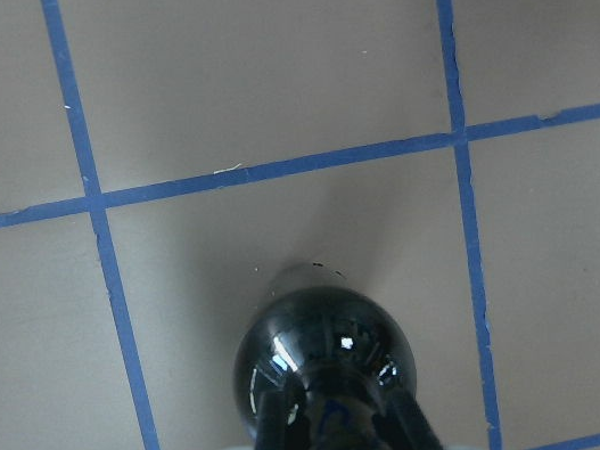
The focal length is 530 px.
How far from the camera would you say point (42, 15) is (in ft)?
1.05

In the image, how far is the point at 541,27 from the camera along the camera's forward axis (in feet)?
1.14

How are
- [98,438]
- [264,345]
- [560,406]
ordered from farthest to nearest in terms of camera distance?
[560,406]
[98,438]
[264,345]

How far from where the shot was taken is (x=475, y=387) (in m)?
0.38

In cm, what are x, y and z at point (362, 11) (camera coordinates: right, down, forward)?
(4.0, -13.5, 33.6)

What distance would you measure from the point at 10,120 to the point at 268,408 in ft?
0.90

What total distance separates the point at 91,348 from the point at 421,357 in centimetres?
22.7

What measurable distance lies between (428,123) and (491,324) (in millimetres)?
148

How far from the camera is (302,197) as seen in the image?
0.35m

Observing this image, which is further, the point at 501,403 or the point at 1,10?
the point at 501,403

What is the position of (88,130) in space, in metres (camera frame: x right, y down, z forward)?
(-0.133, -0.060, 0.332)

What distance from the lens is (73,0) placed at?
0.32 m

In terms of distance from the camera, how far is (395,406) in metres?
0.15

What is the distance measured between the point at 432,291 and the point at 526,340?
0.08 meters

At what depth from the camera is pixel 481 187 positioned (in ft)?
1.17

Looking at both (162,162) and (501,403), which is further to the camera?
(501,403)

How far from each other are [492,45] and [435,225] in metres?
0.12

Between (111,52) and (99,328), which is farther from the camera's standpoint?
(99,328)

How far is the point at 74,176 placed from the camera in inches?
13.20

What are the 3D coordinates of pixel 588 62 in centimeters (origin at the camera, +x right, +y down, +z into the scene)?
(19.2, -10.9, 35.2)

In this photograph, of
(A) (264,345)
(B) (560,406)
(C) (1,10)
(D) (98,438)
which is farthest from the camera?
(B) (560,406)

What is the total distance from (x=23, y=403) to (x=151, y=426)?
8.7cm

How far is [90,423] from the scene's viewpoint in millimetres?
358
